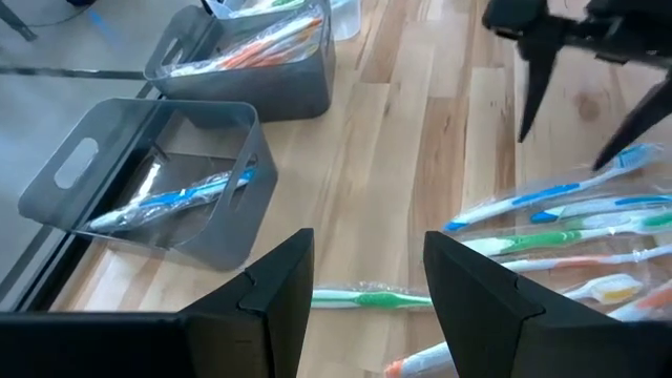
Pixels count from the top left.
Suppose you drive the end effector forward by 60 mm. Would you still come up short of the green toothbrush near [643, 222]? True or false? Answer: true
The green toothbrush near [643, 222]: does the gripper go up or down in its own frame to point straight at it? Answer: down
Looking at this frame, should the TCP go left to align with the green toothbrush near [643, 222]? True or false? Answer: false
